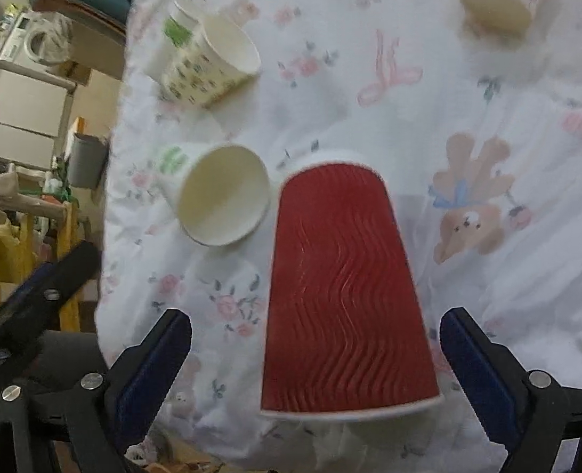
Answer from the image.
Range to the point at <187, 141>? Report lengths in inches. That's 12.1 inches.
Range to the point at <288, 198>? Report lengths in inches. That's 6.7 inches.
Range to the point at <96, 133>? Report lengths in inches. That's 63.7 inches.
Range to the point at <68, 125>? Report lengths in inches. That's 80.8 inches.
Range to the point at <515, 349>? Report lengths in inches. That's 5.4 inches.
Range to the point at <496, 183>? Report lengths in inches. That's 6.2 inches.
